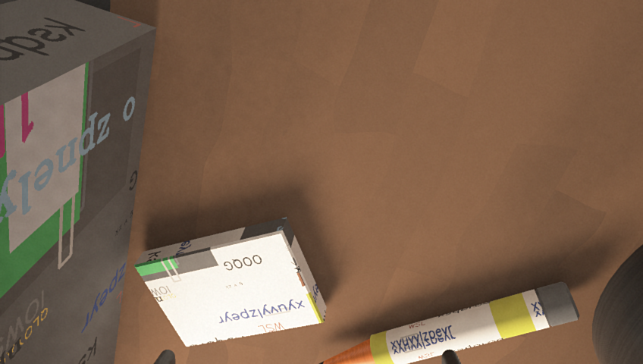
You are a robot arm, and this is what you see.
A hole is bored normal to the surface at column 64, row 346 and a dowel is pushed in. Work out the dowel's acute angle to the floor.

0°

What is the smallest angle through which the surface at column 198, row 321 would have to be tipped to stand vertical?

90°

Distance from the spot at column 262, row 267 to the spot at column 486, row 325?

3.3in

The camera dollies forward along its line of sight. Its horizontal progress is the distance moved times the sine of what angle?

30°

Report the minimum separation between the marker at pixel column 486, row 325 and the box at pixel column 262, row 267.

0.8in

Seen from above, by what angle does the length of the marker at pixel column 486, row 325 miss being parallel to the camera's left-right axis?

27°

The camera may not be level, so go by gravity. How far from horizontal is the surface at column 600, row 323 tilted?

86°

